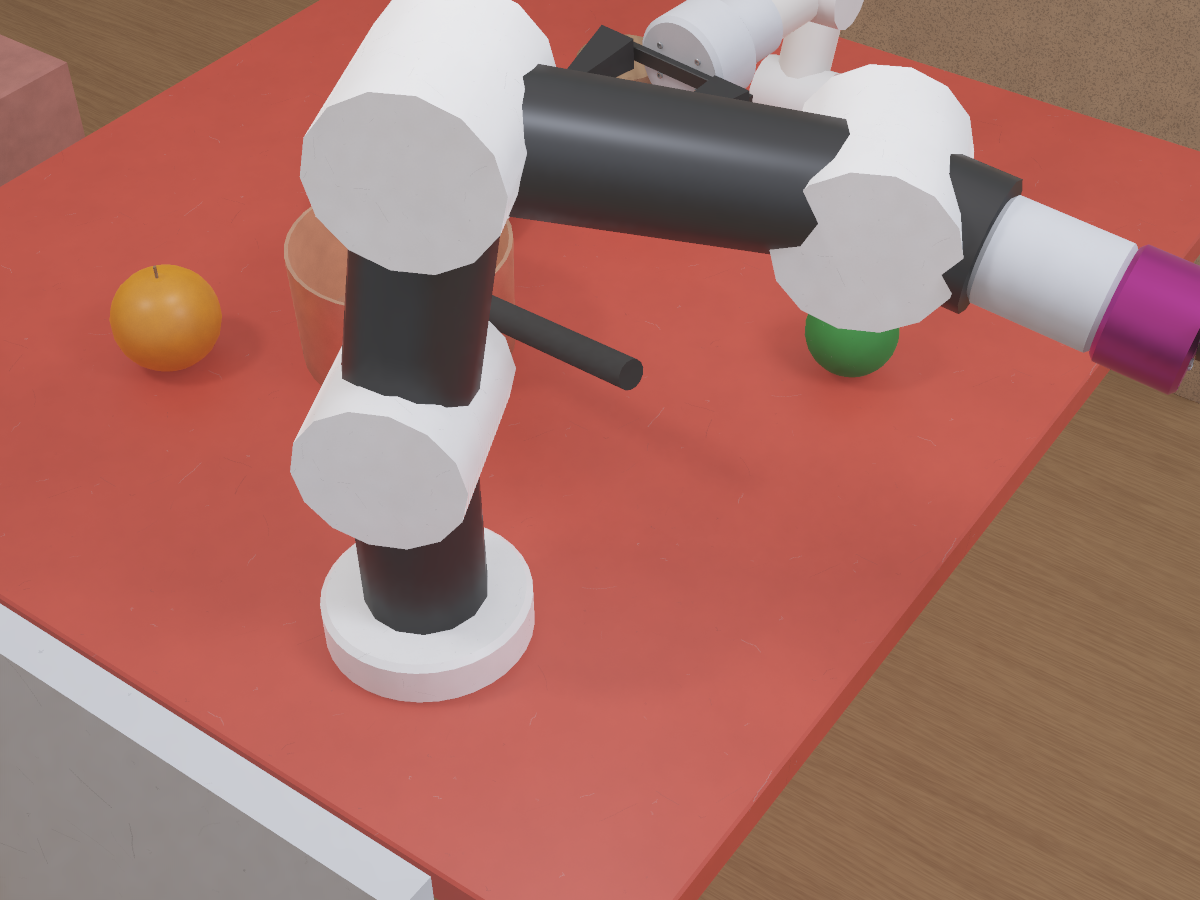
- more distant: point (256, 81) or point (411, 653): point (256, 81)
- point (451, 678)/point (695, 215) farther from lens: point (451, 678)
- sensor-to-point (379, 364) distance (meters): 0.94
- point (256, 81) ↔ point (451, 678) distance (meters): 0.80
